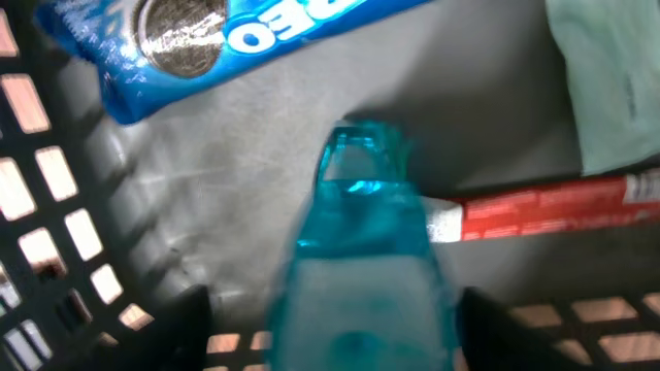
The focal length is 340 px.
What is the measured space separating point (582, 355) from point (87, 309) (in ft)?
0.821

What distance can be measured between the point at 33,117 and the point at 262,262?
0.451ft

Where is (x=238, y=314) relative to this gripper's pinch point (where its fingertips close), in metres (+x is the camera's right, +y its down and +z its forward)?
(-0.060, 0.049, 0.119)

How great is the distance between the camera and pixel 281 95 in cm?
17.3

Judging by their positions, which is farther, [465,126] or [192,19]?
[465,126]

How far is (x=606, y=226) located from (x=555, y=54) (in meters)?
0.098

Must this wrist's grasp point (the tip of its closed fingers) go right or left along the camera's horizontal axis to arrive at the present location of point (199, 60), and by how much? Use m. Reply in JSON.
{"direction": "left", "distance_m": 0.058}

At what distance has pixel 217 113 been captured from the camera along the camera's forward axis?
0.179 meters

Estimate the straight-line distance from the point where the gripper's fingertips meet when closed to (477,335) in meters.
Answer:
0.039

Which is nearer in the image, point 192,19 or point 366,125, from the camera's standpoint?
point 192,19

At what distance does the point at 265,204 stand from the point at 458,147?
0.111 metres

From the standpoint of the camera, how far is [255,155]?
7.29 inches

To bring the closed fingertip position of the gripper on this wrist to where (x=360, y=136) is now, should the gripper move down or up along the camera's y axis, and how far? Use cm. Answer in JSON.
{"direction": "up", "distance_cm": 5.9}

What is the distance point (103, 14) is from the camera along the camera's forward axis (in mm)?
142

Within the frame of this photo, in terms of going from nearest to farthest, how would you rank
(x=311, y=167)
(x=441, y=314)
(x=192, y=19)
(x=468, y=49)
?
(x=441, y=314) < (x=192, y=19) < (x=468, y=49) < (x=311, y=167)

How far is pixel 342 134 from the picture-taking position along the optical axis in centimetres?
17.2

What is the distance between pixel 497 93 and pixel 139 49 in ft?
0.551

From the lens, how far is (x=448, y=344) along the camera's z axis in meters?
0.080

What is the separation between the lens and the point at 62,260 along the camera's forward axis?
167 mm

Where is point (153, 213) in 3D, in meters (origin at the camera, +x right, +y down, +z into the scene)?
(-0.109, 0.017, 0.201)

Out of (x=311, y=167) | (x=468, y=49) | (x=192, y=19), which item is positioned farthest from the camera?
(x=311, y=167)

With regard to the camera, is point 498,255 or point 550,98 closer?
point 550,98

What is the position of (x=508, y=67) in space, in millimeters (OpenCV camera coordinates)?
(85, -57, 161)

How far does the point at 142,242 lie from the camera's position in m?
0.204

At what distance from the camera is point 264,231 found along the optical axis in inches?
7.89

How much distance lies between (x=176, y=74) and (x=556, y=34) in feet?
0.568

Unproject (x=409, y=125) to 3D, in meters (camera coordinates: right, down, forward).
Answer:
(0.040, -0.031, 0.174)
